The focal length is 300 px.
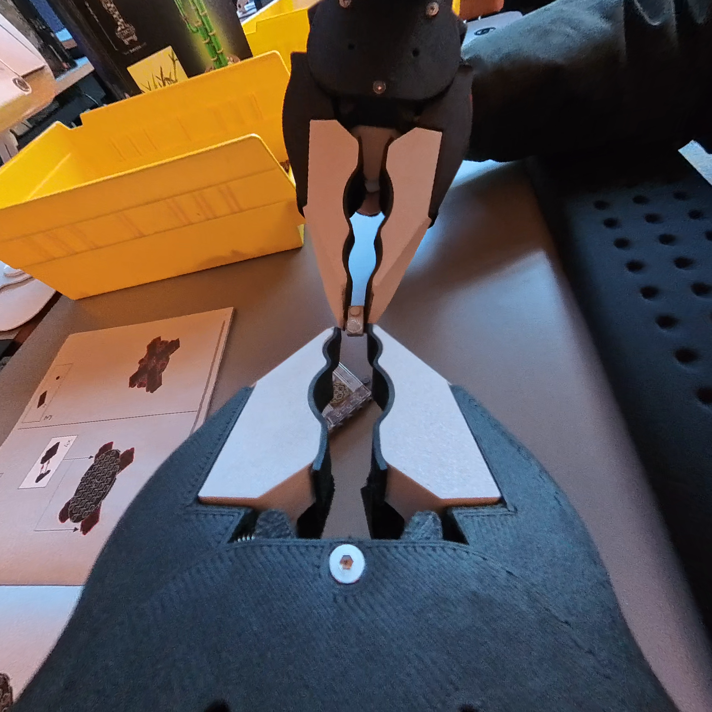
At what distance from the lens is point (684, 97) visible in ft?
0.667

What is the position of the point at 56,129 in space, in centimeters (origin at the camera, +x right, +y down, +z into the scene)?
(-34.9, -26.5, 34.9)

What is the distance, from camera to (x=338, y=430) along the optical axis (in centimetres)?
18.6

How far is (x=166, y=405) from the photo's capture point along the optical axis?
0.223 metres

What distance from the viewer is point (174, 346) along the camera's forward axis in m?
0.256

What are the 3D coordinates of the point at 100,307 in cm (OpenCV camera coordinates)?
(-26.4, -5.0, 30.9)

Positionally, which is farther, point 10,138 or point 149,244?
point 10,138

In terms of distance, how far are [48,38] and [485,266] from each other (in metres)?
2.487

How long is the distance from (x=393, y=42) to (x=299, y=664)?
0.215 metres

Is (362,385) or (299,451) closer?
(299,451)

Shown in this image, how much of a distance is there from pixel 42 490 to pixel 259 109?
423 millimetres

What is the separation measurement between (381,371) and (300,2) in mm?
743

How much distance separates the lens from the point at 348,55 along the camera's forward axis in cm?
14.0

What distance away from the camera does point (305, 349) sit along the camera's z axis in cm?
11.4

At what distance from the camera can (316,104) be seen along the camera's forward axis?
0.145 metres

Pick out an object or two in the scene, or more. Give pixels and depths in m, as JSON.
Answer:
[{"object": "dark box", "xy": [154, 46], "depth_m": 0.358}, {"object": "open instruction booklet", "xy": [115, 385], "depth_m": 0.245}, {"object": "gold round tile", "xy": [342, 394], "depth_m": 0.191}]

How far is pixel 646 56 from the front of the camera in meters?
0.195

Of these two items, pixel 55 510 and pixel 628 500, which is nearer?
pixel 628 500
